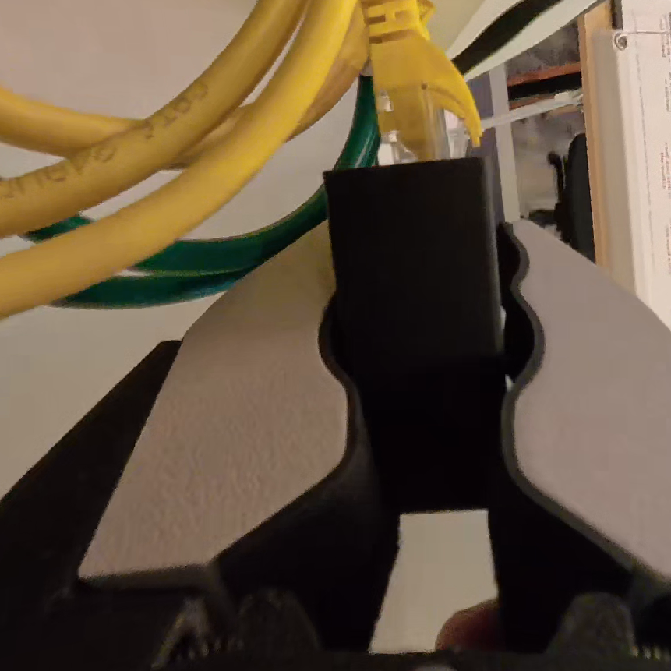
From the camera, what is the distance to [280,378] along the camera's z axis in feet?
0.29

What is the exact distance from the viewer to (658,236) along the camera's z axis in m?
0.41

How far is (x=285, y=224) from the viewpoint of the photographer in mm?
131

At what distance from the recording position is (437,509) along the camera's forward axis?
0.10 m

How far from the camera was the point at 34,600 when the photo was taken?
0.223ft

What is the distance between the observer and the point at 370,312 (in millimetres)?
89

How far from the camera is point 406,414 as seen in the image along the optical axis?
93mm
